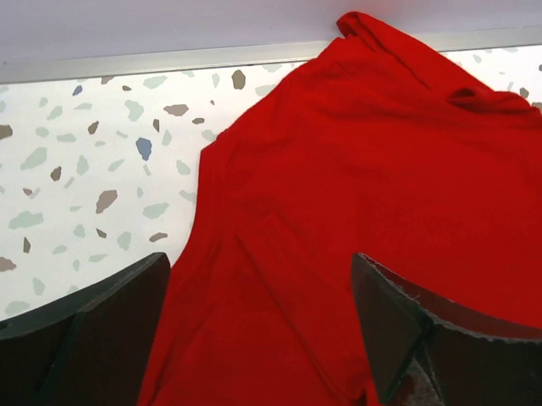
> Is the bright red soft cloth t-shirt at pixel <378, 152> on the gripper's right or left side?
That's right.
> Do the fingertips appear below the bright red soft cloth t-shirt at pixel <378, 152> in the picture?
Yes.
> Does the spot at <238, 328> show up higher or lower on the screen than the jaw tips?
The spot at <238, 328> is lower in the picture.
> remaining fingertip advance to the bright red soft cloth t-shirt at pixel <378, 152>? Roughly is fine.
14 cm in the pointing direction.
